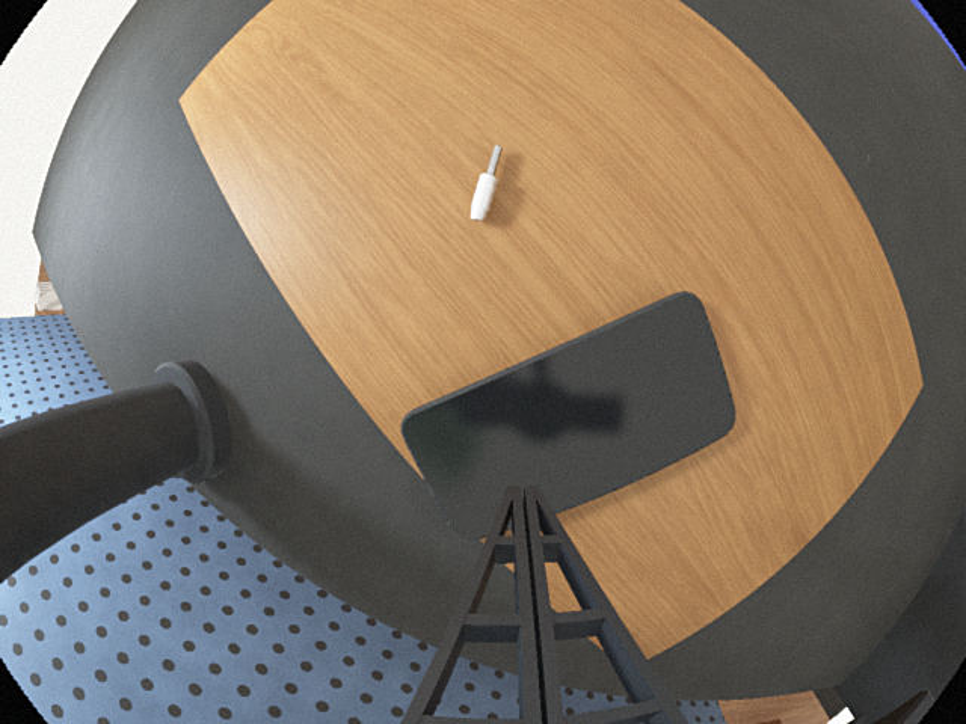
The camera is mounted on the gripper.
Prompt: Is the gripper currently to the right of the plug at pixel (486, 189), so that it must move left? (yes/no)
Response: Yes

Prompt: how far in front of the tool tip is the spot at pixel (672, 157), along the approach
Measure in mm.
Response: 86 mm

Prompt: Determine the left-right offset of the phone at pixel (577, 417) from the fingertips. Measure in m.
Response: Right by 0.029 m

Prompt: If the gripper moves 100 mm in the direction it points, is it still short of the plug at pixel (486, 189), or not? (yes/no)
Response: No

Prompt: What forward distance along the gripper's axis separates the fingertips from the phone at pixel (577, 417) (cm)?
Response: 5.3 cm

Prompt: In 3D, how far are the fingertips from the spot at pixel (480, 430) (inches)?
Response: 2.3 in

